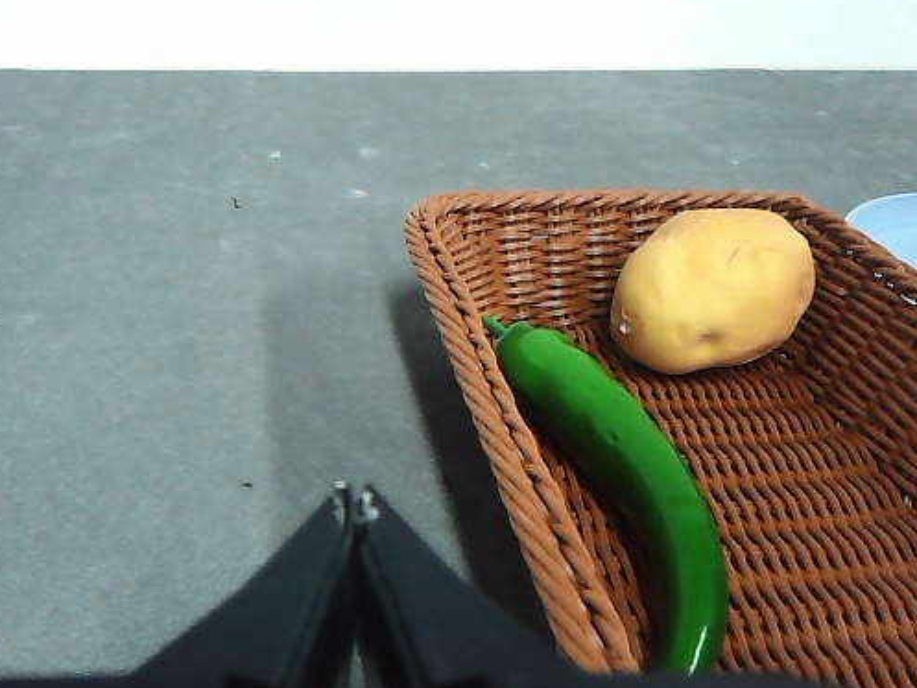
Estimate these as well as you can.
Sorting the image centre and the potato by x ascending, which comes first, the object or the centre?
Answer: The centre.
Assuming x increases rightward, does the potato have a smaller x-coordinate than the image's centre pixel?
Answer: No.
